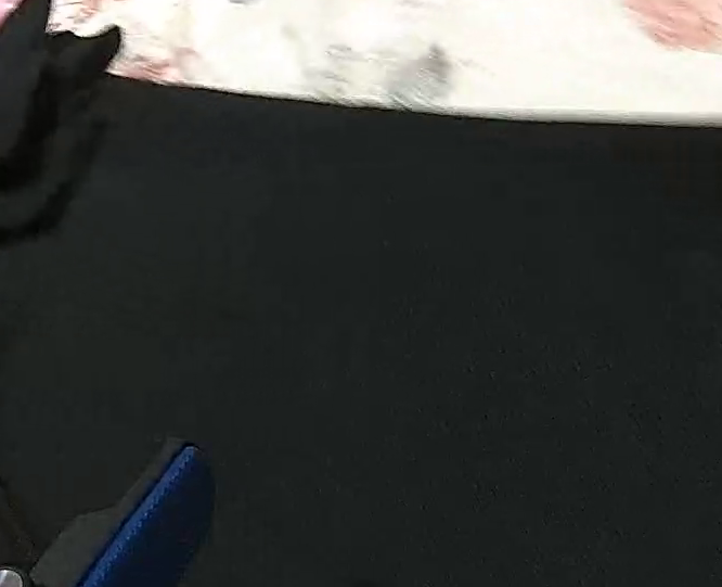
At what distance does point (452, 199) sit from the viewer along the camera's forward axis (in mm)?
230

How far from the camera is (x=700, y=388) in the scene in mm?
159

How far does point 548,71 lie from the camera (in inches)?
10.65

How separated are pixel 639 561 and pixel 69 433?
0.609 feet

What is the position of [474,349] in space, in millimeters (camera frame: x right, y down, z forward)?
(33, 16, 192)

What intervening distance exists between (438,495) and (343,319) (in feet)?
0.223

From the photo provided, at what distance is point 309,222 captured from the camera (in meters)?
0.246

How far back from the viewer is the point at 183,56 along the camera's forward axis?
14.88 inches

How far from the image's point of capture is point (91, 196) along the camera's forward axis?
0.299m

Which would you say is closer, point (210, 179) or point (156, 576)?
point (156, 576)

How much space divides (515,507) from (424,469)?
2.7 centimetres

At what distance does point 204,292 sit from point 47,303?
0.079 m

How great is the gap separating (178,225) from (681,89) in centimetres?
21.4

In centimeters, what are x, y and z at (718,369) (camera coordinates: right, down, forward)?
(9.4, 2.1, 15.9)

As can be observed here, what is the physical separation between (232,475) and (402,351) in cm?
6.4

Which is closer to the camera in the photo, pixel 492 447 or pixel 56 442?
pixel 492 447

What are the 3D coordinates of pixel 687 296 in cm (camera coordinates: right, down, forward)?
(9.2, 0.2, 17.4)

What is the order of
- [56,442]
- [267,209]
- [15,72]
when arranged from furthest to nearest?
1. [15,72]
2. [267,209]
3. [56,442]

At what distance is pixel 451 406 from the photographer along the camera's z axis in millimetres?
183

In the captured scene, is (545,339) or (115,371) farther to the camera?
(115,371)

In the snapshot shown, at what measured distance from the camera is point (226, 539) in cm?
17.9

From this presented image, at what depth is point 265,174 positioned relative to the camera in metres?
0.271

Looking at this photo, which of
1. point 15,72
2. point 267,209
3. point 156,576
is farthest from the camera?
point 15,72
